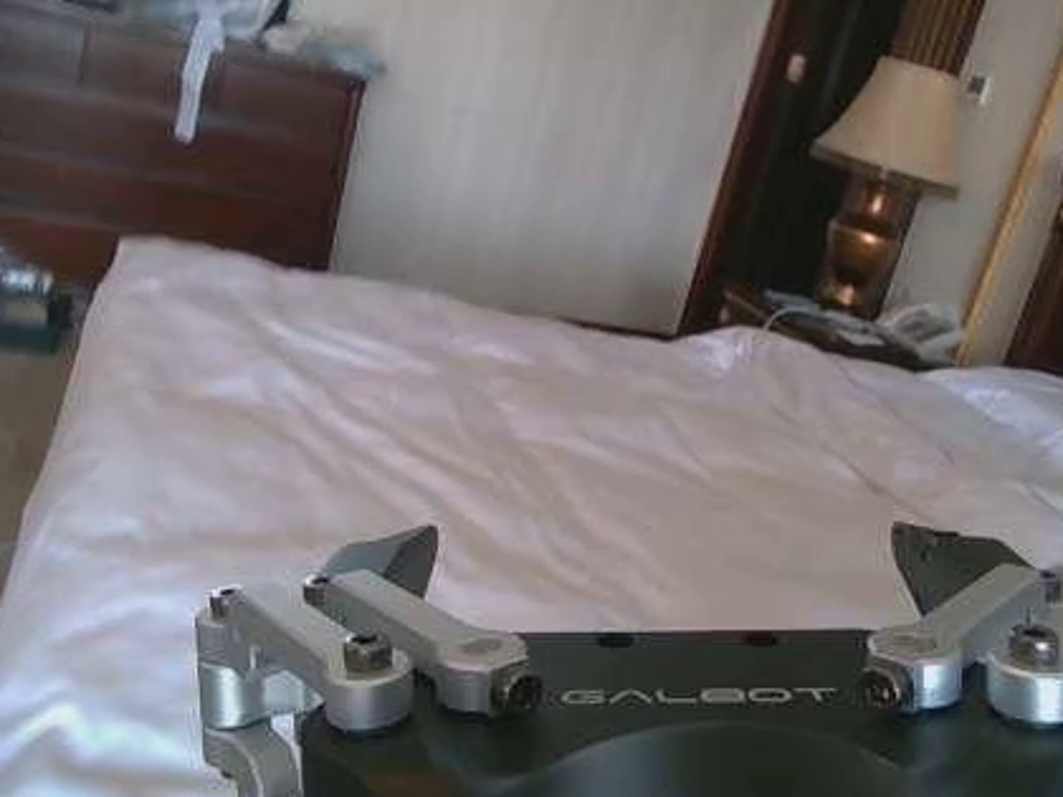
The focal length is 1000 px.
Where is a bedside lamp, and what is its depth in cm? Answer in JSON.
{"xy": [894, 137], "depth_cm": 274.6}
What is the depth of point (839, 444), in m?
1.616
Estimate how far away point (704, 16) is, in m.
3.951
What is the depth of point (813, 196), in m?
4.083
